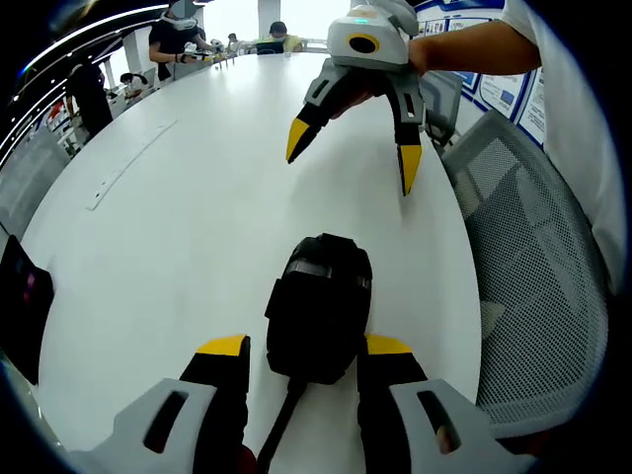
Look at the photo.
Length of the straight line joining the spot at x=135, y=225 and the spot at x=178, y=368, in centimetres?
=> That's roughly 19.0 cm.
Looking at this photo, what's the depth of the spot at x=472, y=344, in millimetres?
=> Depth: 149 mm.
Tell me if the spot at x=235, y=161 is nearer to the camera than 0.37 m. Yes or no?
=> yes
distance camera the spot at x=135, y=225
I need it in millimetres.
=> 203 mm from the camera.
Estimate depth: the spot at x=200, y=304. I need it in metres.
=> Estimated at 0.162 m.
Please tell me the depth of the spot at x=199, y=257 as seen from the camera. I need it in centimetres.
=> Depth: 18.8 cm.
